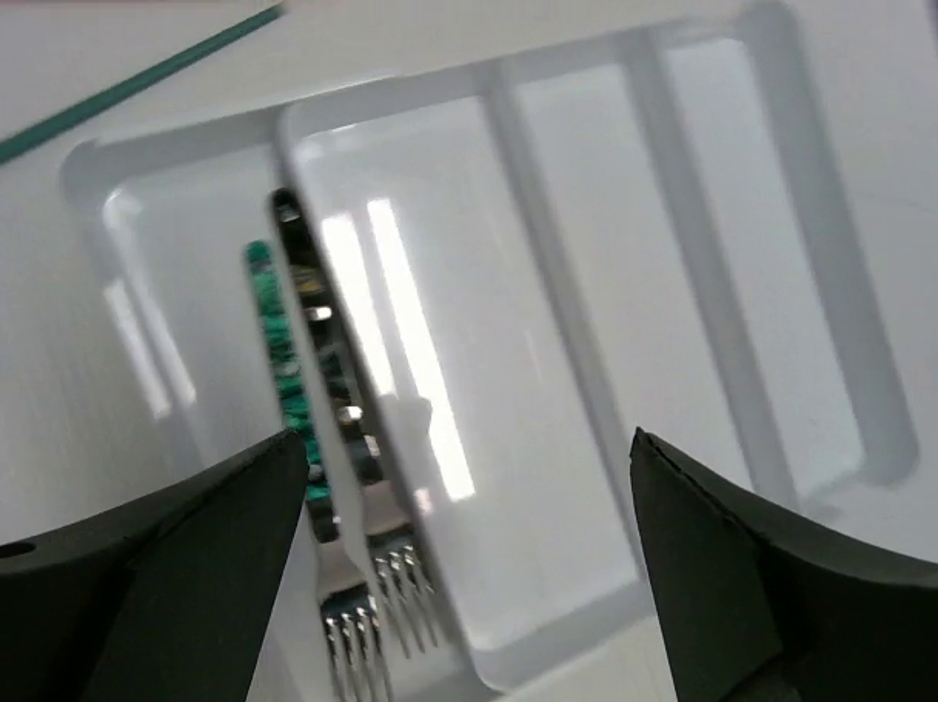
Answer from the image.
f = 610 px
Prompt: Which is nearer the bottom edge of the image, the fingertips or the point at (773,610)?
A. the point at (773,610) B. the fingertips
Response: A

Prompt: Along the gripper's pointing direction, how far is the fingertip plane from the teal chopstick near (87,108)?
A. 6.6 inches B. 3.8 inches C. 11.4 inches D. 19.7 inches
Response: A

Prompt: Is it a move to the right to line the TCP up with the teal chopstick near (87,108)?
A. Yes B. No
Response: B

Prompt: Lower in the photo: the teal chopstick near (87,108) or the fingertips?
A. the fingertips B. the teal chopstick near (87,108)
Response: A

